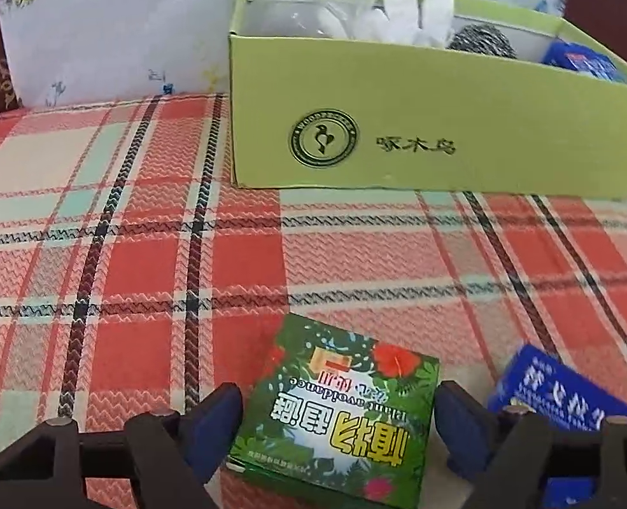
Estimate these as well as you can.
Q: Find the depth of point x=236, y=214. Use cm.
A: 23.9 cm
Q: Find the depth of point x=233, y=109. Use cm.
A: 22.1 cm
Q: Find the depth of point x=507, y=493. Use cm.
A: 6.5 cm
